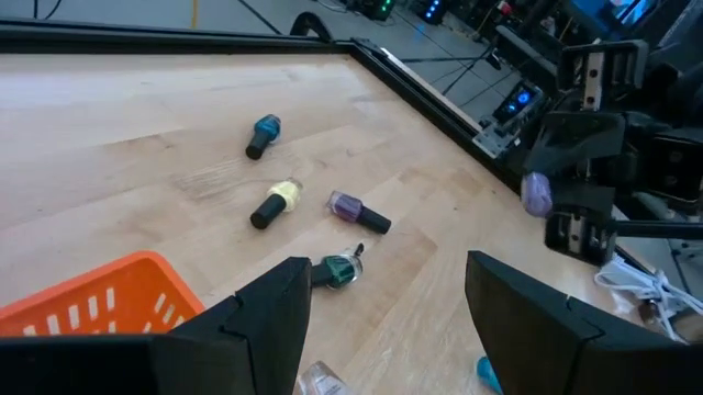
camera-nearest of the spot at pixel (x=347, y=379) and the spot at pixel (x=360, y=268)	spot at pixel (x=347, y=379)
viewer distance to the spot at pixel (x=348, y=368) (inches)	9.2
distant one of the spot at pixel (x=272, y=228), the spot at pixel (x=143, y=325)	spot at pixel (x=272, y=228)
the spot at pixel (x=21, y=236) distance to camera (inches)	7.7
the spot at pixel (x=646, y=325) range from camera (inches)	19.0
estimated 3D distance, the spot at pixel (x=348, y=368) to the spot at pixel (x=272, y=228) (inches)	4.7
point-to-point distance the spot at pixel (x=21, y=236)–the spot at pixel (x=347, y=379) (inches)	8.1
